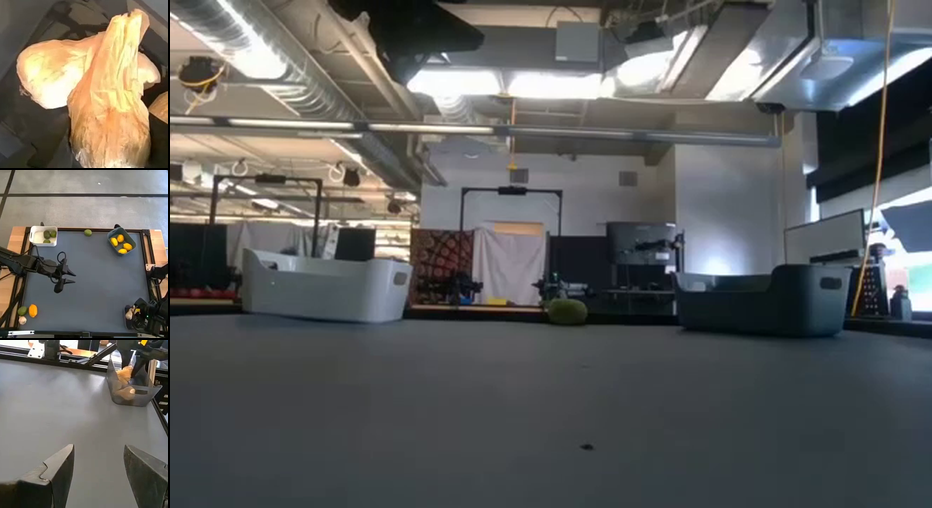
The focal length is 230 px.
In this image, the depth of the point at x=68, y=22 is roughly 7in.
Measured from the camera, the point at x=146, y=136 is 3in away.
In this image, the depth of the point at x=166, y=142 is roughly 3in.
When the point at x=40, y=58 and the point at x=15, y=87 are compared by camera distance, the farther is the point at x=15, y=87.
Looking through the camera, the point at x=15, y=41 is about 7in away.
